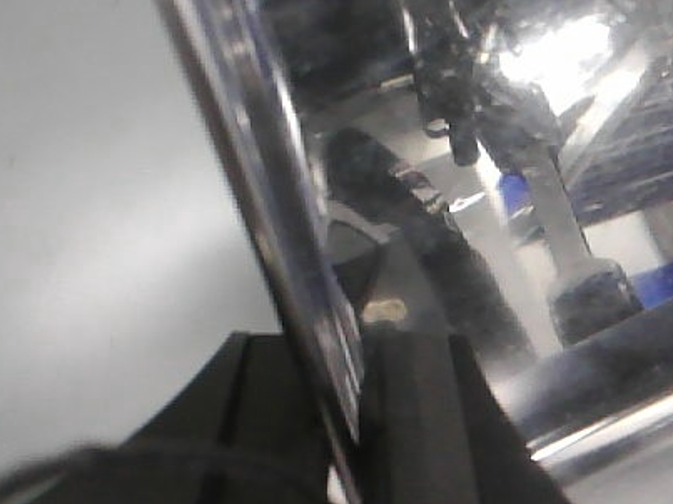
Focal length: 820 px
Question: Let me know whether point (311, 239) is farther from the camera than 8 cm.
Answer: Yes.

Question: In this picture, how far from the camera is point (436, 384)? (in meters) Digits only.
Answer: 0.102

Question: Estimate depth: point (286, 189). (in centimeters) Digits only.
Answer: 14.6

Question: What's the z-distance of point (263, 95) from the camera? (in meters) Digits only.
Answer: 0.157

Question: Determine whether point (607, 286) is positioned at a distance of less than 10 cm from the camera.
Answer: No.

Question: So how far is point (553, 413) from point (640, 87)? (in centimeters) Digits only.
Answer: 7.6

